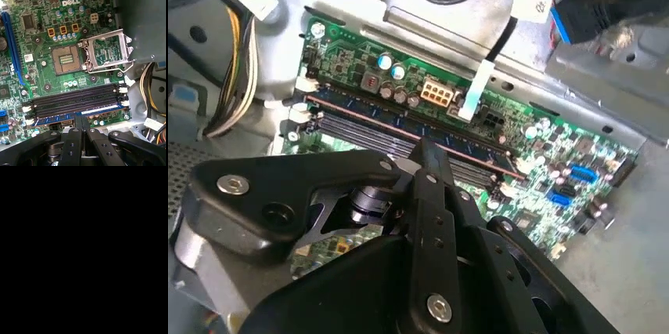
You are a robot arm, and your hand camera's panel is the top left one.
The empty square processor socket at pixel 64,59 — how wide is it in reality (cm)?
The empty square processor socket at pixel 64,59: about 4.0 cm.

